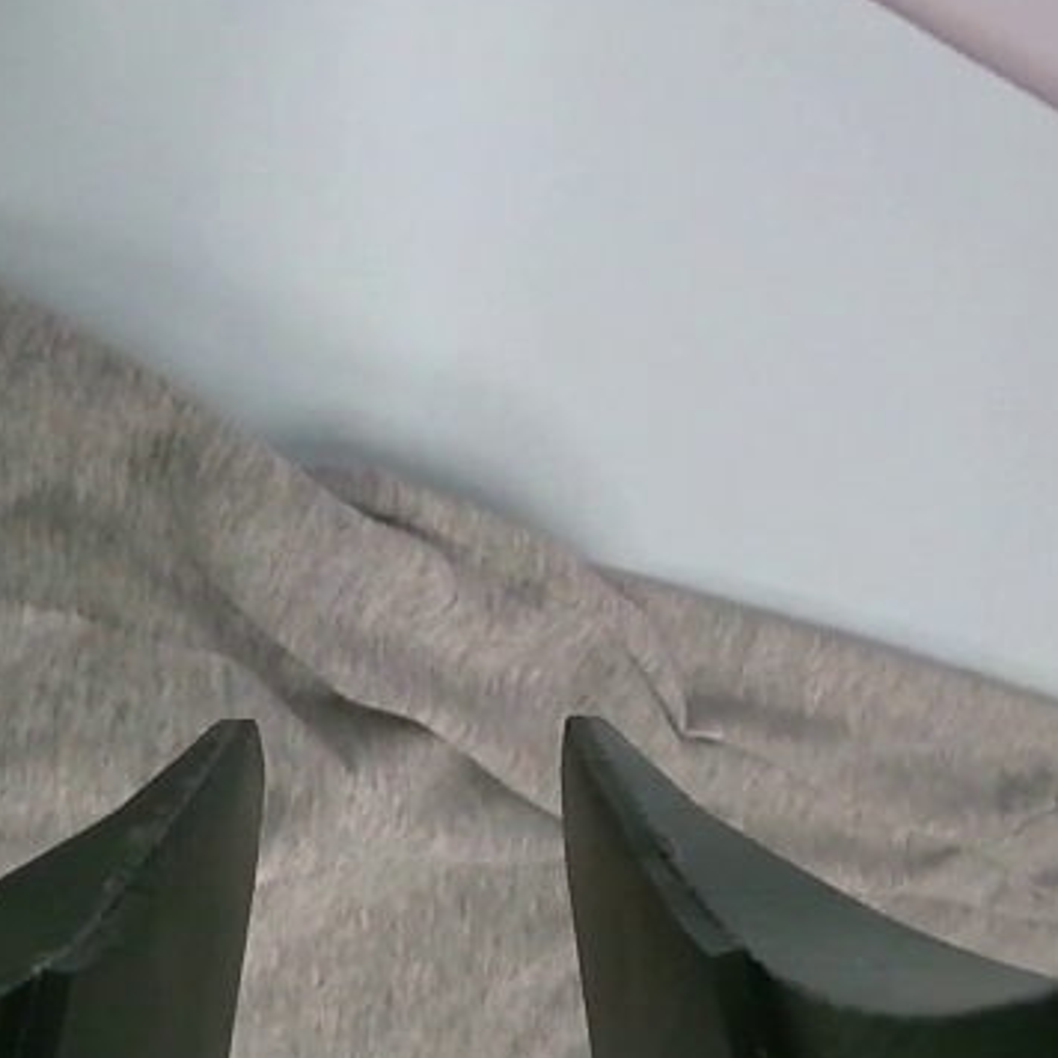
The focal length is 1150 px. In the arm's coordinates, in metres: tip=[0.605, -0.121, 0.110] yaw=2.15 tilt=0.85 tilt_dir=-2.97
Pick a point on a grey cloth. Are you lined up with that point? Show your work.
Grey cloth: pixel (4, 569)
Spot straight below the gripper: (253, 662)
Error right in the image ≈ -0.043 m
Error up in the image ≈ 0.018 m
Image right, in the arm's axes = (cos(yaw), sin(yaw)) = (cos(2.15), sin(2.15)) = (-0.547, 0.837)
Image up, in the arm's axes = (-sin(yaw), cos(yaw)) = (-0.837, -0.547)
Move = error right × image right + error up × image up = -0.043 × (-0.547, 0.837) + 0.018 × (-0.837, -0.547) = (0.008, -0.046) m
Target = tip + move = (0.605, -0.121) + (0.008, -0.046) = (0.613, -0.167) m
Distance to move = √(0.008² + (-0.046)²) = 0.047 m
Lined up (within 0.02 m)? 0.047 ≥ 0.02, so no
